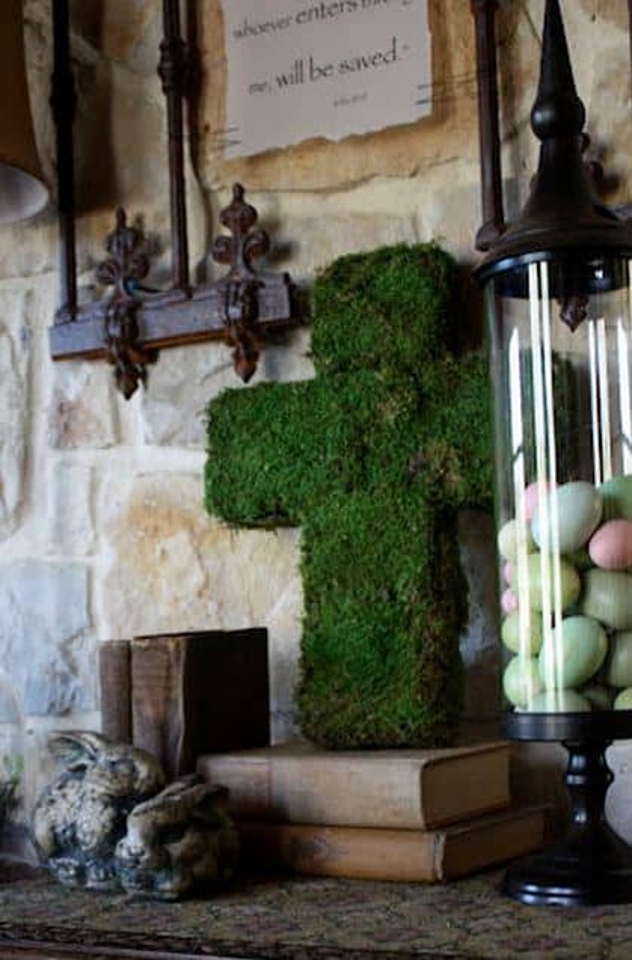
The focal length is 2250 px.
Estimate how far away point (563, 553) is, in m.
1.604
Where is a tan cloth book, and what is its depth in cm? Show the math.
Location: (364, 784)
Endpoints: (198, 769), (509, 784)
Size in pixels = √((509 − 198)² + (784 − 769)²) = 311 px
Actual size ≈ 23.4 cm
Depth = focal length × actual size / size in pixels = 2250 × 23.4 / 311 = 169.3 cm
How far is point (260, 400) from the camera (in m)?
1.916
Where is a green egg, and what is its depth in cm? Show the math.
Location: (573, 653)
Endpoints: (548, 686), (596, 621)
Size in pixels = √((596 − 548)² + (686 − 621)²) = 81 px
Actual size ≈ 5.7 cm
Depth = focal length × actual size / size in pixels = 2250 × 5.7 / 81 = 158.3 cm
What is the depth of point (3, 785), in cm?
201.2
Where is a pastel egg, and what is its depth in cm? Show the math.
Location: (569, 516)
Endpoints: (542, 547), (595, 489)
Size in pixels = √((595 − 542)² + (547 − 489)²) = 79 px
Actual size ≈ 5.6 cm
Depth = focal length × actual size / size in pixels = 2250 × 5.6 / 79 = 159.5 cm
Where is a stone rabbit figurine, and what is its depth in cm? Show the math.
Location: (91, 807)
Endpoints: (65, 883), (112, 743)
Size in pixels = √((112 − 65)² + (883 − 743)²) = 148 px
Actual size ≈ 11.0 cm
Depth = focal length × actual size / size in pixels = 2250 × 11.0 / 148 = 167.2 cm
